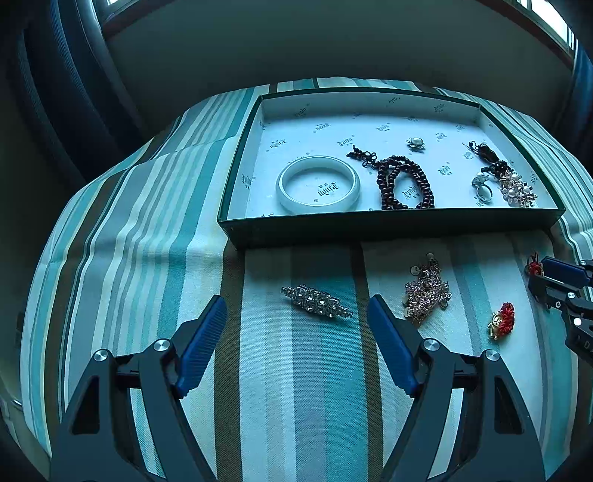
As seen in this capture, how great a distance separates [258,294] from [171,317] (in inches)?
2.73

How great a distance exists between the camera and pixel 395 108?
0.830 ft

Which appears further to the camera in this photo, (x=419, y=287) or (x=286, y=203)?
(x=286, y=203)

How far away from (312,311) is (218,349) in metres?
0.065

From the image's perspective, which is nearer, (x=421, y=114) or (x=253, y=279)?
(x=253, y=279)

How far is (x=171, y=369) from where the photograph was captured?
62 millimetres

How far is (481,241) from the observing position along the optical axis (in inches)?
5.65

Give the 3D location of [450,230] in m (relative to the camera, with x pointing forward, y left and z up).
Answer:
(0.143, -0.114, 0.008)

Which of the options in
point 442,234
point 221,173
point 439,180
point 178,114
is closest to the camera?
point 442,234

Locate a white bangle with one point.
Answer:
(318, 185)

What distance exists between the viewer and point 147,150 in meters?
0.373

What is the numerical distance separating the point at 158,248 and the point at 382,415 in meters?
0.209

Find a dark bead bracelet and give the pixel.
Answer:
(405, 182)

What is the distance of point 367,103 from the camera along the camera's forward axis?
25.3 cm

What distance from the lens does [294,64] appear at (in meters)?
0.538

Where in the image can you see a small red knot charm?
(503, 321)

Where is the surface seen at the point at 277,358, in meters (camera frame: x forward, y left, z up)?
(0.123, 0.012, -0.070)

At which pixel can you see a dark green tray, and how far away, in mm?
(387, 229), 142 mm

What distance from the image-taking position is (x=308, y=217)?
13.2 centimetres

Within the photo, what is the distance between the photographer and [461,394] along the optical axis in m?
0.090

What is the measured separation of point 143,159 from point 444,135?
0.499 metres

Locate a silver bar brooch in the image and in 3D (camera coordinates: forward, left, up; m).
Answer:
(317, 302), at (0.132, -0.012, -0.036)
